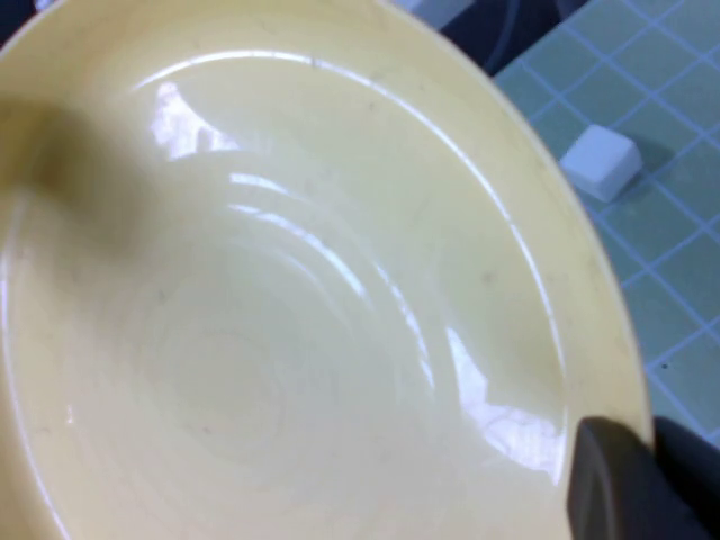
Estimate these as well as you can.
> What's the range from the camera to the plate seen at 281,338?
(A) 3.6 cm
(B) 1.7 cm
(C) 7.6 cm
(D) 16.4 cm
D
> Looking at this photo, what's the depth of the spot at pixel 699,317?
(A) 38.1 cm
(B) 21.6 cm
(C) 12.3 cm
A
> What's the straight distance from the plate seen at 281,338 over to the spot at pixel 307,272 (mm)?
17 mm
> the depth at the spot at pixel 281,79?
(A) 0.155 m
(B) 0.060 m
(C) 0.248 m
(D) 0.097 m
A
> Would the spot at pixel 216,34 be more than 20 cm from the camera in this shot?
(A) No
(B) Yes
A
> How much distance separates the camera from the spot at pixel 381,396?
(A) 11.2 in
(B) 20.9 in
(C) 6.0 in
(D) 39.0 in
C
